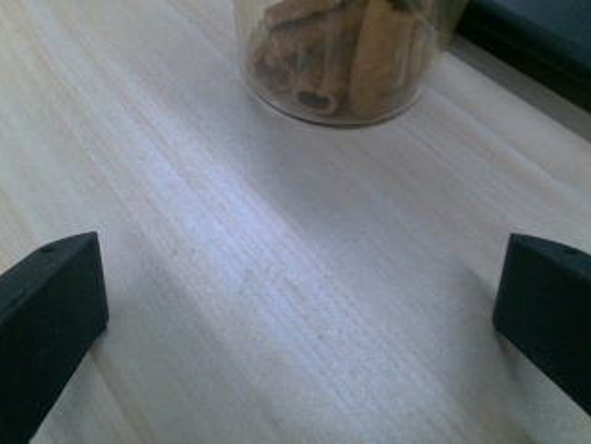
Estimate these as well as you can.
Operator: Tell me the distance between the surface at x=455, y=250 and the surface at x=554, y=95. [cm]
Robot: Approx. 7.0 cm
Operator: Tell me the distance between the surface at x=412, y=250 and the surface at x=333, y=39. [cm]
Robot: Approx. 5.8 cm
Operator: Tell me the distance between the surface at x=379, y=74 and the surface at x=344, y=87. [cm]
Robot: Approx. 1.0 cm
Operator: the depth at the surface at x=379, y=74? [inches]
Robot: Approx. 4.3 in
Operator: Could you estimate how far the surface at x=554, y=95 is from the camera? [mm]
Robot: Approx. 136 mm
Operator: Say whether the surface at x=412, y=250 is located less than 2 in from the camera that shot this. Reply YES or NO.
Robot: NO
